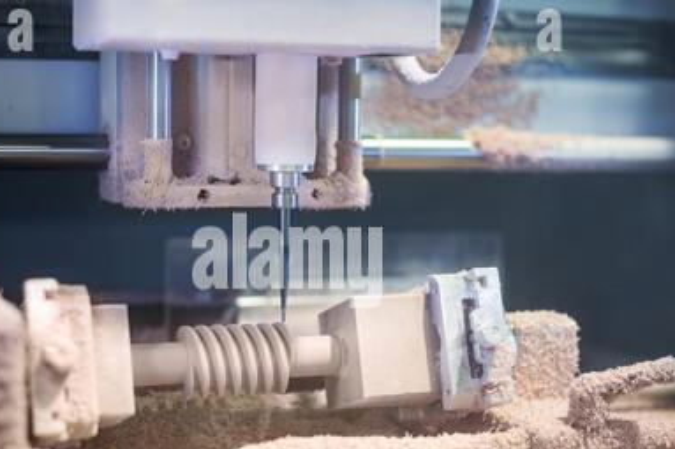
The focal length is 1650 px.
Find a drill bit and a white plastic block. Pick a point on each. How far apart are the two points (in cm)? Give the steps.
Drill bit: pixel (284, 220), depth ≈ 72.0 cm
White plastic block: pixel (381, 353), depth ≈ 68.1 cm
Difference across the image ≈ 6.9 cm
Depth difference = 72.0 − 68.1 = 3.9 cm
Straight-line distance = √(difference across the image² + depth difference²) = √(6.9² + 3.9²) = 7.9 cm
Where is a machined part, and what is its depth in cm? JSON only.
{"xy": [235, 360], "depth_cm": 67.4}
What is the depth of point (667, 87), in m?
0.924
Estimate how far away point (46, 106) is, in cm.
82.1
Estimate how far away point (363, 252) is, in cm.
90.7
